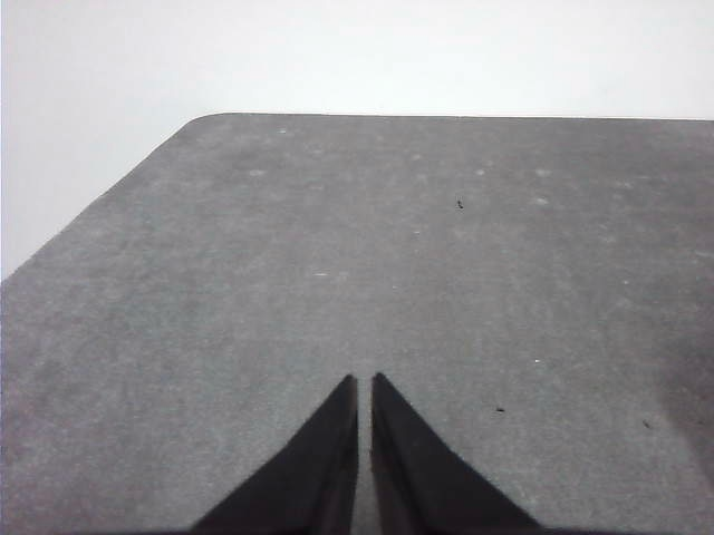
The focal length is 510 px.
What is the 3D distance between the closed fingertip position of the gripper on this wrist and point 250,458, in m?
0.15

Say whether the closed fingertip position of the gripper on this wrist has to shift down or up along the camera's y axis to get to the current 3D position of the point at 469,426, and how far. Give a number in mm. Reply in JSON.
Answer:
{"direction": "down", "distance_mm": 52}

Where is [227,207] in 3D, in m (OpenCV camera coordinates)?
(-0.129, -0.056, 0.472)

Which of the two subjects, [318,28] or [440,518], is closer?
[440,518]

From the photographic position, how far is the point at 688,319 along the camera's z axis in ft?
1.09

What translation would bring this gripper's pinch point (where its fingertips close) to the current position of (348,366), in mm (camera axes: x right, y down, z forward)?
(-11, 28, 174)

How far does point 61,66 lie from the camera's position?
2.242ft

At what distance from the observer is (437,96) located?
688mm

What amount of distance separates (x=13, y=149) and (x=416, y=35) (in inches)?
23.65

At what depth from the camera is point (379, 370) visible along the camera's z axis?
29.4 centimetres

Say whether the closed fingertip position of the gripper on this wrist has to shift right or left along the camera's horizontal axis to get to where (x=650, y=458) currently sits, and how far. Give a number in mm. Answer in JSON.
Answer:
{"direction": "right", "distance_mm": 136}

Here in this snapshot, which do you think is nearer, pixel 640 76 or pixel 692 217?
pixel 692 217

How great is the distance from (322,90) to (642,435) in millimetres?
577

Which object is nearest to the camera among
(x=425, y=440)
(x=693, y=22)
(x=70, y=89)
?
(x=425, y=440)

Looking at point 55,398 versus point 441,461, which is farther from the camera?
point 55,398

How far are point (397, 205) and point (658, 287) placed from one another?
0.22 m

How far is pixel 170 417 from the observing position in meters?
0.27

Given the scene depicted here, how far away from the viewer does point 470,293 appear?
35.8 centimetres

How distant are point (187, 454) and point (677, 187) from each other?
503mm

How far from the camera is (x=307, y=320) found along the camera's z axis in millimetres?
333

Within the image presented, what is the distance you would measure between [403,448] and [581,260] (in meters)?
0.35

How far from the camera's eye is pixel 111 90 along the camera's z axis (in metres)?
0.70

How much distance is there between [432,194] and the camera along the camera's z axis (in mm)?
495

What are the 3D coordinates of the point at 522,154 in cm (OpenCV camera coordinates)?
(18.1, -13.1, 58.5)

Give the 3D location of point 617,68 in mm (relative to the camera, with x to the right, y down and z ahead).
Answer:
(328, -261, 663)

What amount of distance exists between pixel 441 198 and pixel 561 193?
11.9cm

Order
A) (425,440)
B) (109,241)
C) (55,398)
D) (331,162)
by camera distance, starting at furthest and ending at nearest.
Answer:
(331,162) → (109,241) → (55,398) → (425,440)
